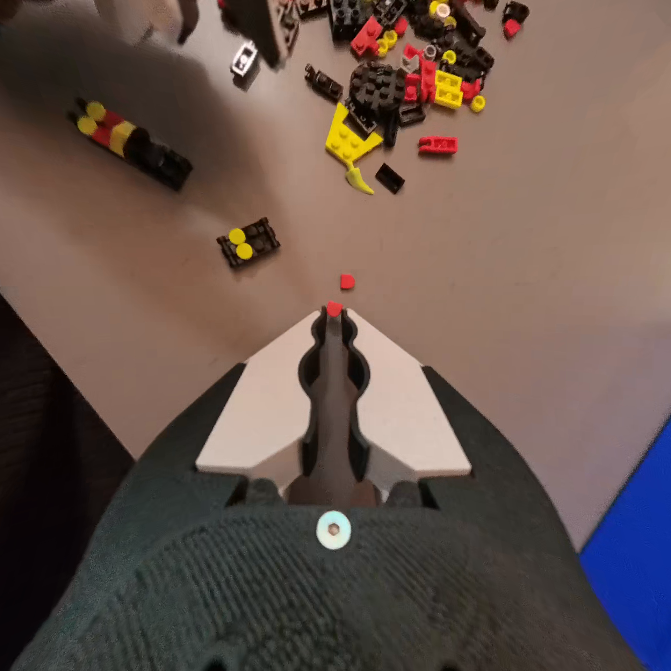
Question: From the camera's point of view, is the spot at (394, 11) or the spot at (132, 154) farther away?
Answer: The spot at (394, 11)

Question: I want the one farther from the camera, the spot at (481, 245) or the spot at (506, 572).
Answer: The spot at (481, 245)

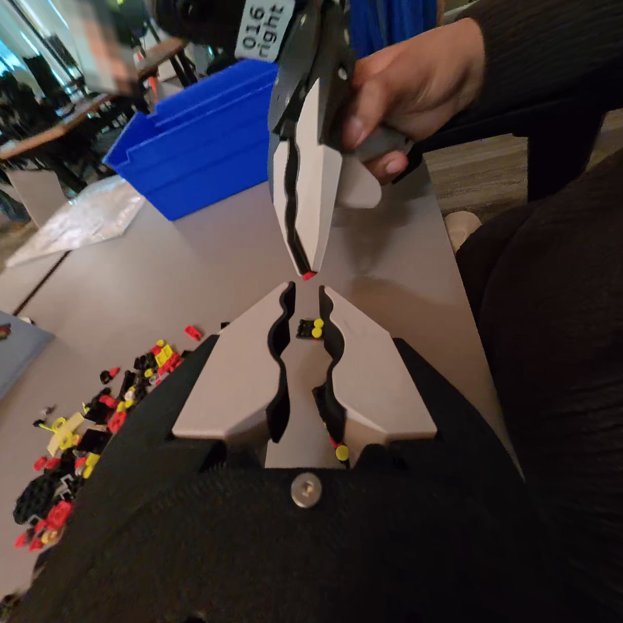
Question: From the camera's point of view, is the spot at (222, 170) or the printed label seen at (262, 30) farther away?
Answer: The spot at (222, 170)

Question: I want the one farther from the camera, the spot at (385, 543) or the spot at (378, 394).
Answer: The spot at (378, 394)

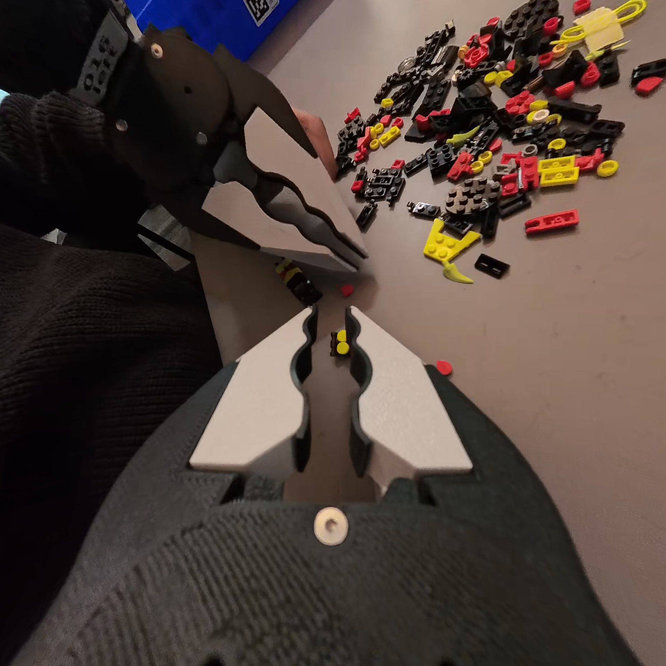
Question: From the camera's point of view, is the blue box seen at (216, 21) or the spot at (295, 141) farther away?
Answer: The blue box seen at (216, 21)

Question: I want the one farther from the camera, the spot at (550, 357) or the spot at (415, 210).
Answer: The spot at (415, 210)

